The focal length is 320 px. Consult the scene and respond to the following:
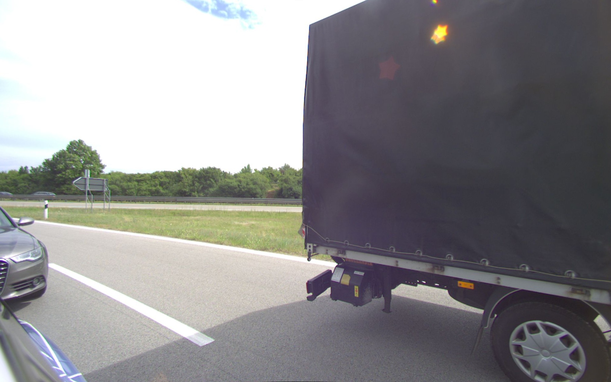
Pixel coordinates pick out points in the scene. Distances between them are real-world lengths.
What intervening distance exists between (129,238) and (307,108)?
9.76 m

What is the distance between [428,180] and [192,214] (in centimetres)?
2682

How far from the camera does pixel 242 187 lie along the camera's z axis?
5938cm

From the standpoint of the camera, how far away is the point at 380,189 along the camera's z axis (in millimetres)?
2818

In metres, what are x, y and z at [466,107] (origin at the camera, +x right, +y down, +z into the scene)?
(1.22, -0.59, 2.33)

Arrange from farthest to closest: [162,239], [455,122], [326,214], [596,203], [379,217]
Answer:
[162,239]
[326,214]
[379,217]
[455,122]
[596,203]

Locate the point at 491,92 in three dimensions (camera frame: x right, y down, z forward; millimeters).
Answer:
(1353, -673, 2255)

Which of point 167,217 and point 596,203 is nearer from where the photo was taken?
point 596,203

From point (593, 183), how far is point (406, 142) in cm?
120

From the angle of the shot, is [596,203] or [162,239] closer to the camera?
[596,203]

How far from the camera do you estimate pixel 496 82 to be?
2.23 m

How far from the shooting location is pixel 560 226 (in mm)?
1970

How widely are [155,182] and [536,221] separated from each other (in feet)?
223

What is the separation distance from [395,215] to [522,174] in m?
0.93

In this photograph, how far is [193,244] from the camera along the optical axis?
30.4 feet

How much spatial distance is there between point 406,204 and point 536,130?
3.29 feet

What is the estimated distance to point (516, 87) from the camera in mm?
2202

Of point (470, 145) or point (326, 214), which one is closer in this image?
point (470, 145)

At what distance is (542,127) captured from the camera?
2032 mm

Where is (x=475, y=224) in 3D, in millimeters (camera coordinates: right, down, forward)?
(1275, 247, 2313)

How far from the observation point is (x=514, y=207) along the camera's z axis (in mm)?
2144

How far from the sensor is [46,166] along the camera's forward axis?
63909 mm

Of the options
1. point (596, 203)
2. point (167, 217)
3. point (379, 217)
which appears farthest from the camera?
point (167, 217)
